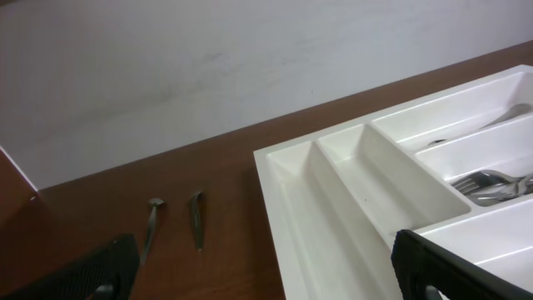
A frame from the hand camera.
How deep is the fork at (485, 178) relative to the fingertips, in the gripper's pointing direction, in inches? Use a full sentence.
The forward offset of the fork at (485, 178) from the gripper's fingertips along the approach axis is 7.2 in.
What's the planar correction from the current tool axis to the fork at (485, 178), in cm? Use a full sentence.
To center the fork at (485, 178) on the tool axis, the gripper moves 24.2 cm right and 8.6 cm down.
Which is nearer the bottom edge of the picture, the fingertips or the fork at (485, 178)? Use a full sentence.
The fingertips are closer to the bottom edge than the fork at (485, 178).
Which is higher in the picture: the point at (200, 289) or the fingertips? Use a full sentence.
The fingertips are higher in the picture.
